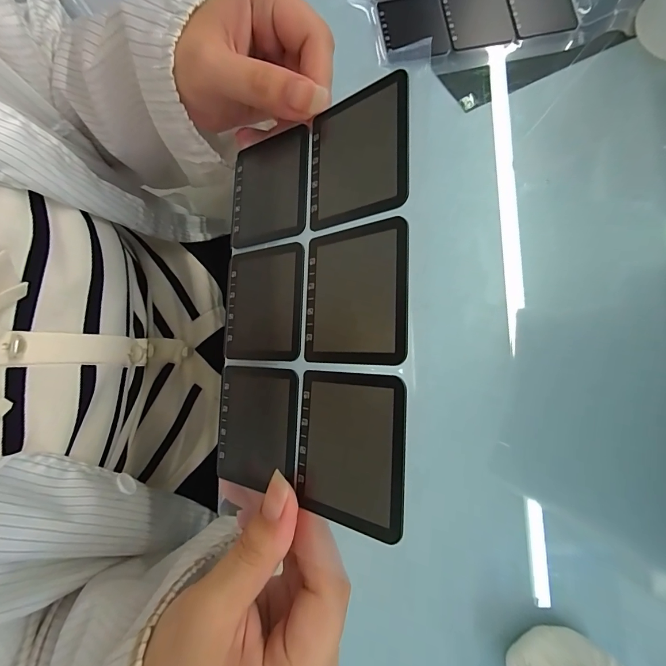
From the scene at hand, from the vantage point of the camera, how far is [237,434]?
0.591 ft

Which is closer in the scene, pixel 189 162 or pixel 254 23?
pixel 254 23

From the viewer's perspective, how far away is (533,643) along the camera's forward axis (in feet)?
0.786

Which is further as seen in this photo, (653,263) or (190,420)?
(653,263)

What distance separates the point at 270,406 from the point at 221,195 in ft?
1.441

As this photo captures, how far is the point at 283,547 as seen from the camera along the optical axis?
0.145 m

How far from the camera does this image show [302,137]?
17.6cm

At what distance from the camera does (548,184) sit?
48.7cm

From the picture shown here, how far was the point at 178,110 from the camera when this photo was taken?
7.26 inches

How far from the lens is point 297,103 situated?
16.3 centimetres

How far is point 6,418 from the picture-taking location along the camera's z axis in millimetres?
203

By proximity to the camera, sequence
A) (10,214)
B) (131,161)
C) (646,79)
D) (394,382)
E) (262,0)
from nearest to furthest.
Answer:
(394,382) < (262,0) < (10,214) < (131,161) < (646,79)

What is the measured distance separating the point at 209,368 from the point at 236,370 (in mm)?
184

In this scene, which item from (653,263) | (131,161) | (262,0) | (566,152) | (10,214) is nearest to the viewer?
(262,0)

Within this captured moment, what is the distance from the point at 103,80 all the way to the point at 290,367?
0.205m

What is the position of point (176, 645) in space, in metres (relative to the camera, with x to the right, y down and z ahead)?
(-0.059, 0.117, 0.139)

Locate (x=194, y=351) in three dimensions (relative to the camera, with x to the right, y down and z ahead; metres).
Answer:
(-0.134, 0.017, 0.342)

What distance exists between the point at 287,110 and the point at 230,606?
212mm

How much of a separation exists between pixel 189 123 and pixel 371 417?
0.592 feet

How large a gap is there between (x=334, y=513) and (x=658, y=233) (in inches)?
17.26

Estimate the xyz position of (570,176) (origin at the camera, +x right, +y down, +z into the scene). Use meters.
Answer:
(0.291, -0.193, 0.446)

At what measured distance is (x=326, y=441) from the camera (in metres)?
0.149

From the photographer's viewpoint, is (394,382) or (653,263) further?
(653,263)
